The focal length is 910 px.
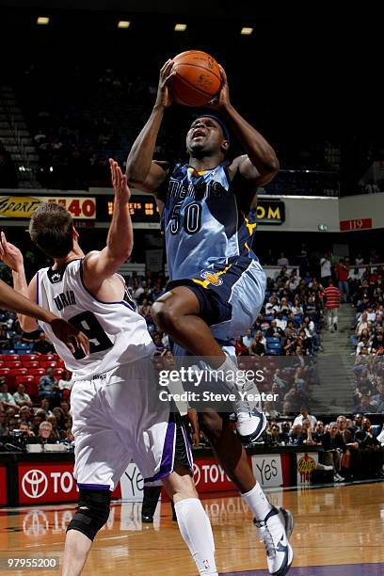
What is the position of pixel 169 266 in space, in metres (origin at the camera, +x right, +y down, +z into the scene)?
(-0.15, -0.14, 6.05)

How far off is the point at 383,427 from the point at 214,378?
43.1 feet

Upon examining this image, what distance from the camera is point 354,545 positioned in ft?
28.5

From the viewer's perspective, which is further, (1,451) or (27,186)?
(27,186)

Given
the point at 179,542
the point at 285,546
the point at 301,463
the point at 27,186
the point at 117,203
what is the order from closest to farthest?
the point at 117,203, the point at 285,546, the point at 179,542, the point at 301,463, the point at 27,186

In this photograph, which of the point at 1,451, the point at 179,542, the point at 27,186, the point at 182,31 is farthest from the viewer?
the point at 182,31

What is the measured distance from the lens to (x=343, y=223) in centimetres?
3105

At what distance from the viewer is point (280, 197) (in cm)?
2964

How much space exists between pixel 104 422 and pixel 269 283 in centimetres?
2291

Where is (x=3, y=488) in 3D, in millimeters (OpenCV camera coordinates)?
(-2854, 3039, 13773)

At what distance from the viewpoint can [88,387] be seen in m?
5.25

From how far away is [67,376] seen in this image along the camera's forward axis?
18.5 meters

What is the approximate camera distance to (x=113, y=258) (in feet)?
16.1

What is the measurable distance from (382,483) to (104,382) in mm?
13666

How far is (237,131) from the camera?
5.67 meters

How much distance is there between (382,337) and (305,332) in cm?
215

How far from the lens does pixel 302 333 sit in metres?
23.5

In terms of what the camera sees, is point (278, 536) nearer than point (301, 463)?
Yes

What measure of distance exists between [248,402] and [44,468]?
9.04 metres

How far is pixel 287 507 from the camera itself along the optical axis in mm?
13273

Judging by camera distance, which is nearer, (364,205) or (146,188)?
(146,188)

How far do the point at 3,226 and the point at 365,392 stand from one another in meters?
12.4

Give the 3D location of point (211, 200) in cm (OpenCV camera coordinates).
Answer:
(13, -58, 595)
